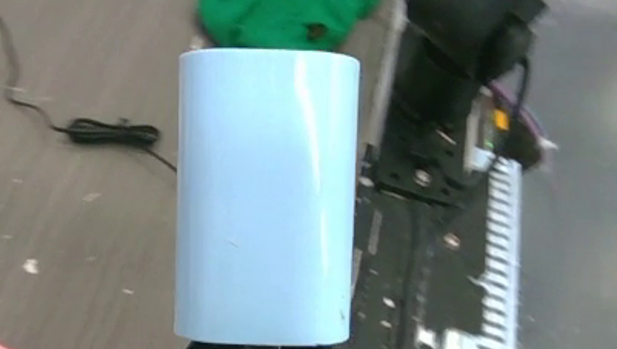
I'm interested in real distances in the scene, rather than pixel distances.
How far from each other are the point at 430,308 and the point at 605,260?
0.160 meters

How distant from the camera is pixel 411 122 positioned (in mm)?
545

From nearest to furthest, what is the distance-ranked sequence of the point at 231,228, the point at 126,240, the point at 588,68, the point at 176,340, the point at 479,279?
the point at 231,228
the point at 176,340
the point at 126,240
the point at 479,279
the point at 588,68

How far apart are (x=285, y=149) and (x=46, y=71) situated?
0.458 metres

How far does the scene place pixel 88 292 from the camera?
40.5 cm

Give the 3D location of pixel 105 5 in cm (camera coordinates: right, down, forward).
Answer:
(-17.1, -14.2, 56.2)

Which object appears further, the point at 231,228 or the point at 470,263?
the point at 470,263

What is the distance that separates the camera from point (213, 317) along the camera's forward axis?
0.096 meters

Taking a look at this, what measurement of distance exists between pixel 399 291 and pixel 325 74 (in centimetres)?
37.8

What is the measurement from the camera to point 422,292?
0.461m

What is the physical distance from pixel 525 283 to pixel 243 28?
294 mm

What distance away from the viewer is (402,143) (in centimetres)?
53.1

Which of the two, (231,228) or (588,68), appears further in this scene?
(588,68)

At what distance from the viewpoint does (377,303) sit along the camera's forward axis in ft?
1.475

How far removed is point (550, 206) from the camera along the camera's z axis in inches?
21.24

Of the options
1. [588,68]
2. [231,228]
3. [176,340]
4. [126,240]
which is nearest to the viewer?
[231,228]

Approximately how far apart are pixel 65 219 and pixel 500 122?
36.8cm

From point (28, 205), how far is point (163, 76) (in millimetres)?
155

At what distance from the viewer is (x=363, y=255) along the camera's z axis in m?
0.471

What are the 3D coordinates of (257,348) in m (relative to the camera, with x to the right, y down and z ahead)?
(-0.008, 0.027, 0.103)

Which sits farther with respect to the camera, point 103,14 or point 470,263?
point 103,14

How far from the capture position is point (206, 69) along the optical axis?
0.097 metres

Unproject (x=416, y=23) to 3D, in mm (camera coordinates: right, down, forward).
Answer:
(75, -105, 480)
